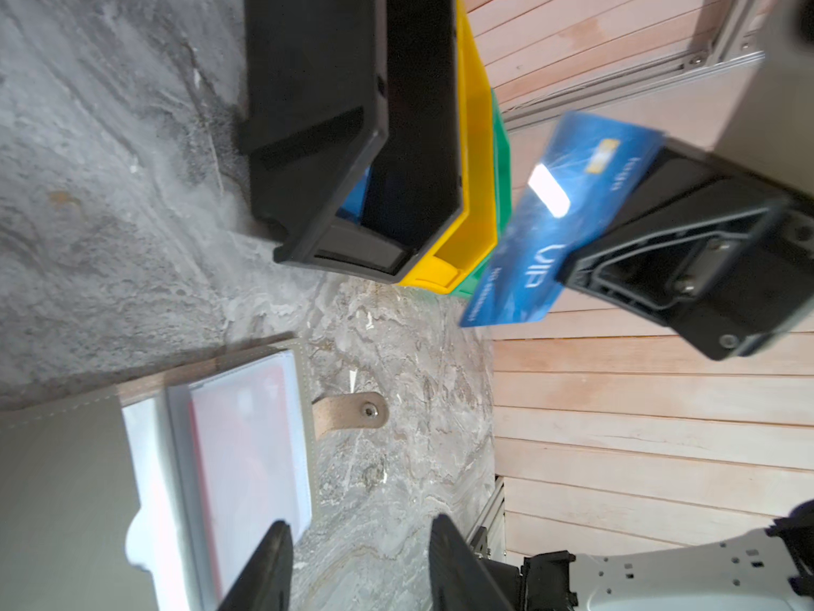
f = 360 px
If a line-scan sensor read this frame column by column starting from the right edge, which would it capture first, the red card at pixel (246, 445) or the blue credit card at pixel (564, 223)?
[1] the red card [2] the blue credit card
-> 2
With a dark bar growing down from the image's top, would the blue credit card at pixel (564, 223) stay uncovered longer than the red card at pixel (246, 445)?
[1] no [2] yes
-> 1
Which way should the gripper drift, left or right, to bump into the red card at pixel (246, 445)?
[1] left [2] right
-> 1
